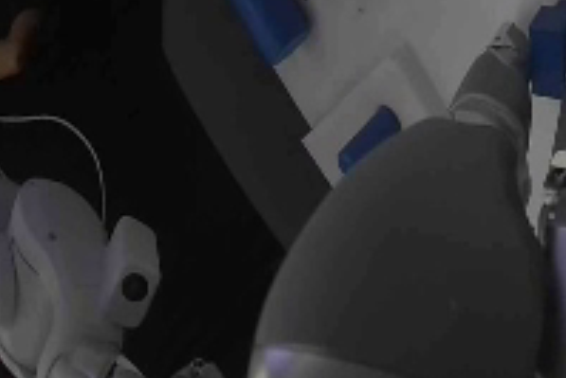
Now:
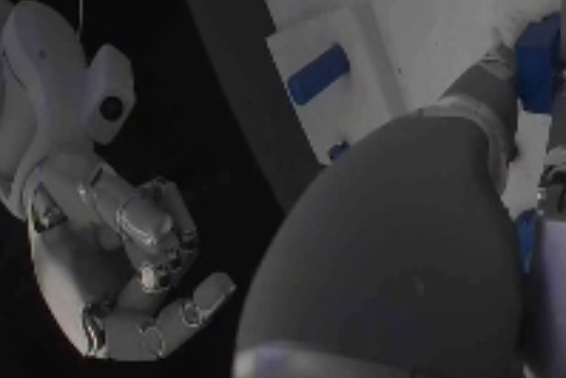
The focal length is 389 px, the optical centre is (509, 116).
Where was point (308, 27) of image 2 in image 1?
[346, 104]
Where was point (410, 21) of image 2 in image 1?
[462, 45]
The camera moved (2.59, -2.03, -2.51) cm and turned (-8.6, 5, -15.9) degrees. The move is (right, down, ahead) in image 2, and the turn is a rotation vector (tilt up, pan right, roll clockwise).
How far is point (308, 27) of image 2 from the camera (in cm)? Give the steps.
Match in image 1: (346, 104)
Lens distortion: too large to triangulate
Estimated depth ≈ 23.6 cm
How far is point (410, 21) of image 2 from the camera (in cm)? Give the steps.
Match in image 1: (462, 45)
Lens distortion: too large to triangulate
Estimated depth ≈ 19.8 cm
